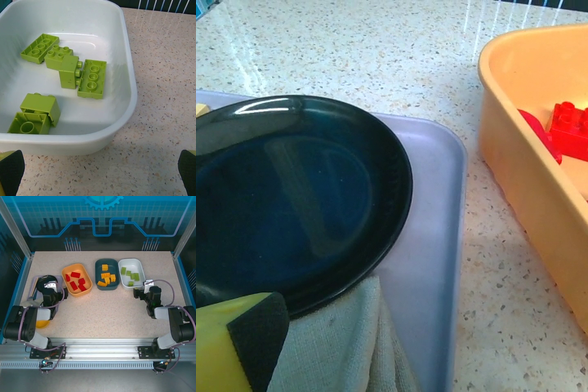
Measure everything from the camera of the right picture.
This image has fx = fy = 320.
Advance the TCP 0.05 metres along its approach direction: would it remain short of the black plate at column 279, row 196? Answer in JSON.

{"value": true}

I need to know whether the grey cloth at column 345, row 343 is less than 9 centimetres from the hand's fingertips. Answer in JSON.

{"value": true}

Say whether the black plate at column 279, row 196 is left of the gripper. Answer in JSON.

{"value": true}

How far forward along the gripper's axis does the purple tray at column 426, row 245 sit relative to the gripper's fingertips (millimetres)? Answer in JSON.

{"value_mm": 76}

